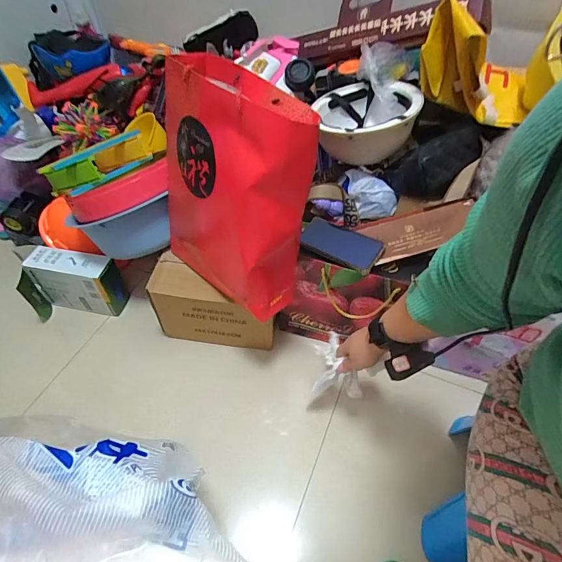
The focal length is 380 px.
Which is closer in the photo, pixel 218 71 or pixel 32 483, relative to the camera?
pixel 32 483

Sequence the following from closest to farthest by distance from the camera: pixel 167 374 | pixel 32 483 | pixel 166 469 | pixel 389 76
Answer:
pixel 32 483, pixel 166 469, pixel 389 76, pixel 167 374

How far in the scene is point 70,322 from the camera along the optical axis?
97.3 cm

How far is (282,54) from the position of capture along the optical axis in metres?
0.872

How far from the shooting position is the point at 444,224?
72.9cm

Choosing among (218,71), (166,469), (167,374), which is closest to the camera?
(166,469)

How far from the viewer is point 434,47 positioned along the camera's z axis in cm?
70.0

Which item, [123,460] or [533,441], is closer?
[533,441]

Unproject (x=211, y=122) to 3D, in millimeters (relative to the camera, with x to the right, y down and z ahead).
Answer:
(-99, -226, 536)

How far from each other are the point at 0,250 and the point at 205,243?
76.2 centimetres

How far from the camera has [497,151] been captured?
2.441 feet

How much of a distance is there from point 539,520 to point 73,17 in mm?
1642

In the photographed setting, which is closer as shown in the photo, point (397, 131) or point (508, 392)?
point (508, 392)

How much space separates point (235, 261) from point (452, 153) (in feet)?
1.612

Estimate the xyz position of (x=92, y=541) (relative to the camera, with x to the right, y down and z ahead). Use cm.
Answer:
(-19.0, 26.3, 37.8)

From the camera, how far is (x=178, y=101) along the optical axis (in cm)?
56.8

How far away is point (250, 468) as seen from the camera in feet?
2.753

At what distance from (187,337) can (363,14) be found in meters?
0.854

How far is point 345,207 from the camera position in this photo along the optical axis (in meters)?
0.812

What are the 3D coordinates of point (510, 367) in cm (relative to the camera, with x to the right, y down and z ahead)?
(27.3, 10.3, 44.7)

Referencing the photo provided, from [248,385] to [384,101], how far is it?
70.8 centimetres

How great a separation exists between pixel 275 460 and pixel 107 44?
4.266 feet

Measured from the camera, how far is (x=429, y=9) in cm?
76.0
